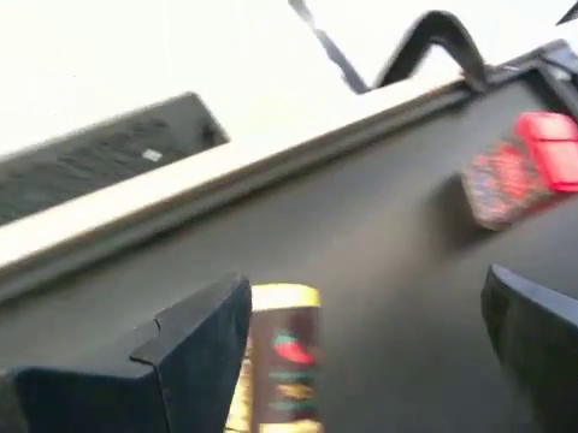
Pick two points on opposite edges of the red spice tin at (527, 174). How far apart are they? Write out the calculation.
Real size ≈ 6.2 cm
Edges: (510, 132), (541, 206)
Size in pixels = sqrt((541 - 510)^2 + (206 - 132)^2) = 80 px
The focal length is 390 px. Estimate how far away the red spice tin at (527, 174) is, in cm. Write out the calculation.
Depth = focal length * real size / size in pixels = 390 * 6.2 / 80 = 30.2 cm
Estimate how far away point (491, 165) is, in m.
0.325
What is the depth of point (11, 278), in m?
0.203
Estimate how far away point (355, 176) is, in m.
0.304
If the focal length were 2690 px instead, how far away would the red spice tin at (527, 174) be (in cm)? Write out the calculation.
Depth = focal length * real size / size in pixels = 2690 * 6.2 / 80 = 208.5 cm
